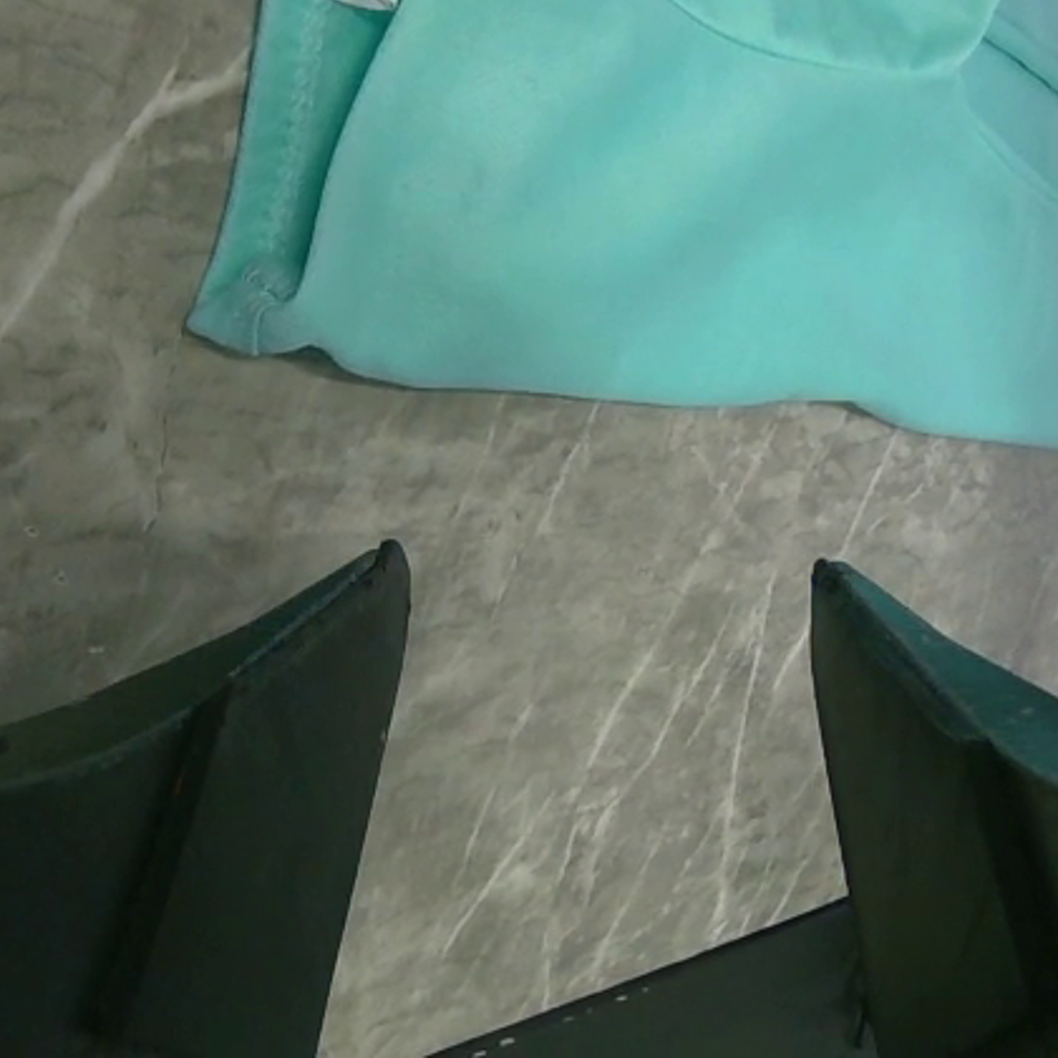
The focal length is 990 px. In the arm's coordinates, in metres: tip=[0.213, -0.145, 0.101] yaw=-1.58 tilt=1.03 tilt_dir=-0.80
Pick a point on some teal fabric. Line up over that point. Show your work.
Teal fabric: pixel (731, 127)
Where the gripper would land: (288, 473)
Gap right in the image ~ 0.124 m
Gap up in the image ~ 0.078 m
Image right, in the arm's axes = (cos(yaw), sin(yaw)) = (cos(-1.58), sin(-1.58)) = (-0.009, -1.000)
Image up, in the arm's axes = (-sin(yaw), cos(yaw)) = (1.000, -0.009)
Move = gap right * image right + gap up * image up = 0.124 * (-0.009, -1.000) + 0.078 * (1.000, -0.009) = (0.077, -0.125) m
New position = tip + move = (0.213, -0.145) + (0.077, -0.125) = (0.290, -0.270) m
Distance to move = sqrt(0.077**2 + (-0.125)**2) = 0.147 m
Lined up before moving (within 0.02 m)? 0.147 >= 0.02, so no
